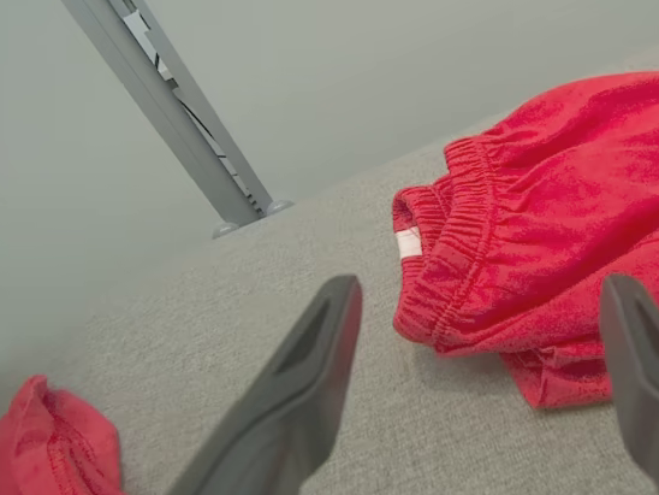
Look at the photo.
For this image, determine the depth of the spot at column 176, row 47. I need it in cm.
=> ~65.1cm.
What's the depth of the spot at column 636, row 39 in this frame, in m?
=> ~0.619m.
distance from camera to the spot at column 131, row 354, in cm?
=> ~32.6cm.
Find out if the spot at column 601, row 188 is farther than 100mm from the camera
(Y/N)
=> Y.
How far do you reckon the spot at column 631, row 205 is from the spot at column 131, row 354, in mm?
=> ~253mm.
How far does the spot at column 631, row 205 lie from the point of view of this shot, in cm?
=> ~17.5cm.
